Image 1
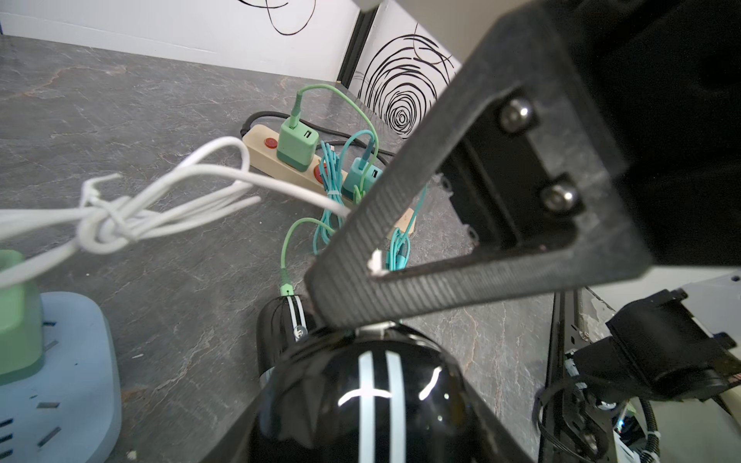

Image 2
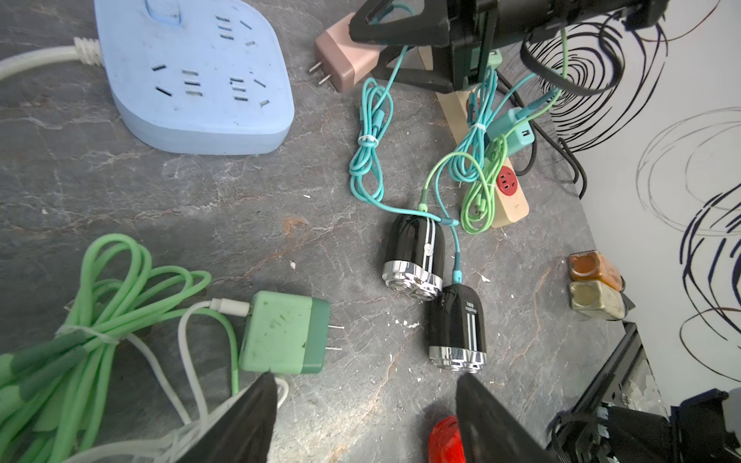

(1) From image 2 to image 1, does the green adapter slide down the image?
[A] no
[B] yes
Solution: A
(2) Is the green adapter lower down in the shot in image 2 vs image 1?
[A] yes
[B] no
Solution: A
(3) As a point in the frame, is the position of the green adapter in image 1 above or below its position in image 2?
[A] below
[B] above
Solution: B
